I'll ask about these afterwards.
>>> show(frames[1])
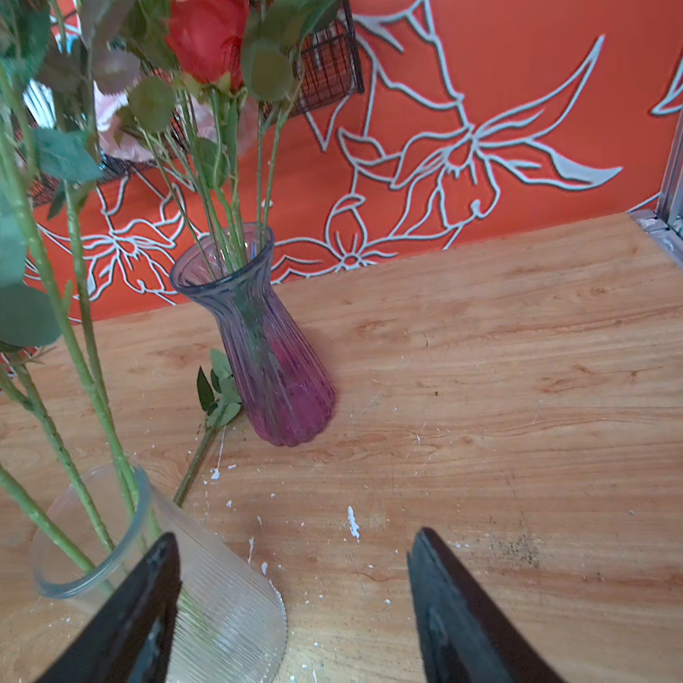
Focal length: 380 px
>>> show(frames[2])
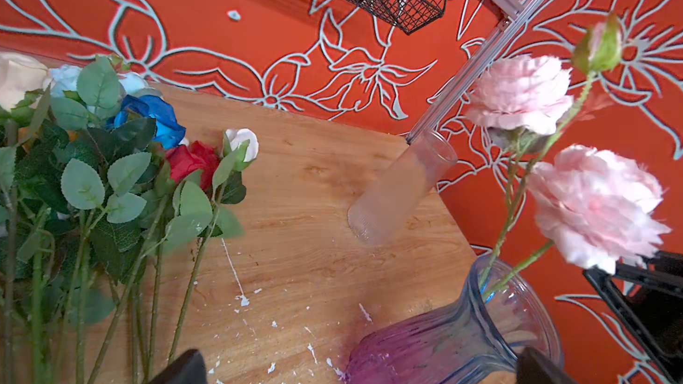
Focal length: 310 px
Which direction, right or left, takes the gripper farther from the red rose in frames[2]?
right
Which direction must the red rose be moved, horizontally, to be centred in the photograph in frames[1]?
right
